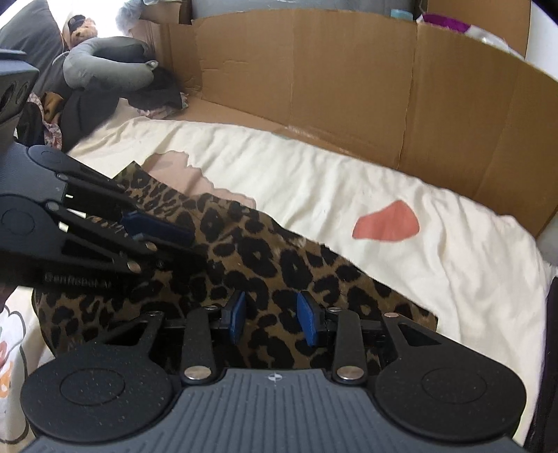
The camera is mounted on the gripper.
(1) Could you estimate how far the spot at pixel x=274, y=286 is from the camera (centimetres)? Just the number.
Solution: 17.4
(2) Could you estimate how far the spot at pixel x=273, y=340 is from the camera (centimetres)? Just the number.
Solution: 15.6
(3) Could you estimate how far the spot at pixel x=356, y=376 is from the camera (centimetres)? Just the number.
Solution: 5.2
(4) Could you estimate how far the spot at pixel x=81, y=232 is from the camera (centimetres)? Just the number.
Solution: 9.4
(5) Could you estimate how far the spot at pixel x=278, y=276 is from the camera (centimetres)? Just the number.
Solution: 17.8
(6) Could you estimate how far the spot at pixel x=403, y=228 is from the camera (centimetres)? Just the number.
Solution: 25.9
